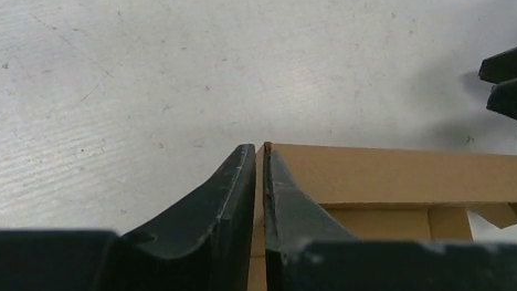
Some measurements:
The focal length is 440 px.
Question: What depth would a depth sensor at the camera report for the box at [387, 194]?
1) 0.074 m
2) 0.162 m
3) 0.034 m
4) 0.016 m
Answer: 2)

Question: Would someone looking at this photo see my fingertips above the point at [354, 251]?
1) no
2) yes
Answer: 2)

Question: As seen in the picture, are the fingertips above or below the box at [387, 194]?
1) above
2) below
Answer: 1)

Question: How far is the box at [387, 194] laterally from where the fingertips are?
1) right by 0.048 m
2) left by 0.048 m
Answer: 1)

